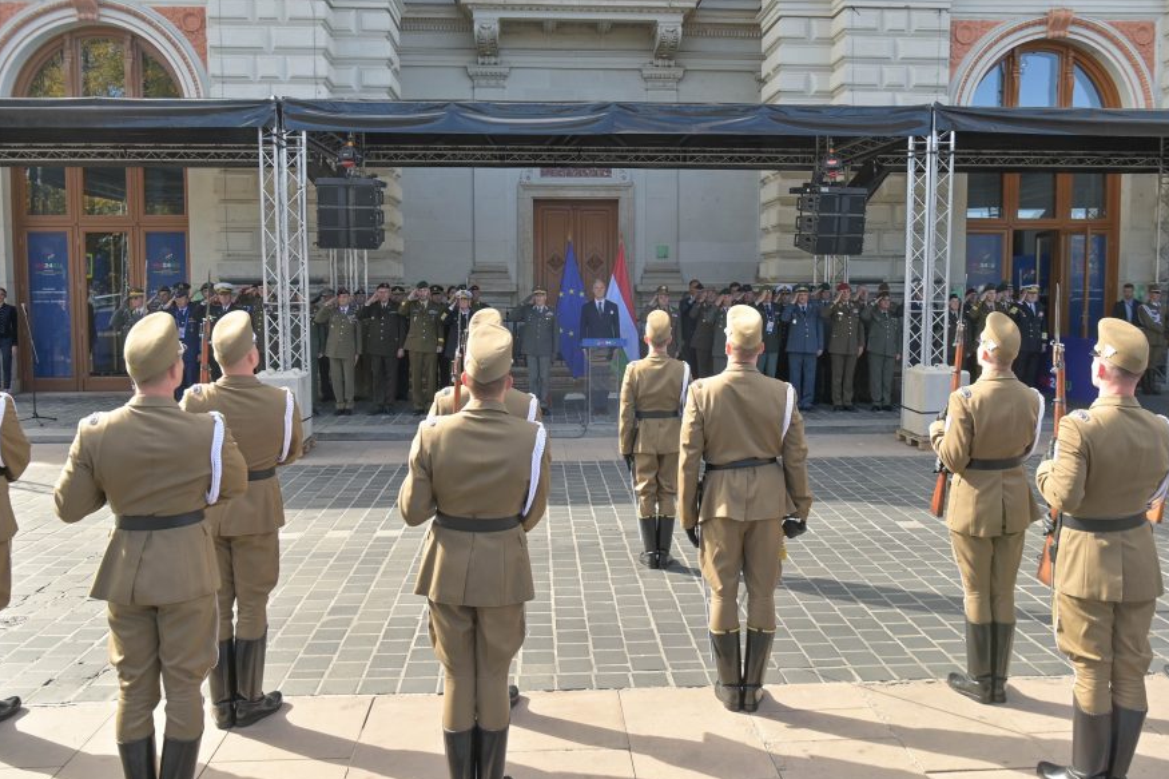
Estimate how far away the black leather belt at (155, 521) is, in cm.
341.8
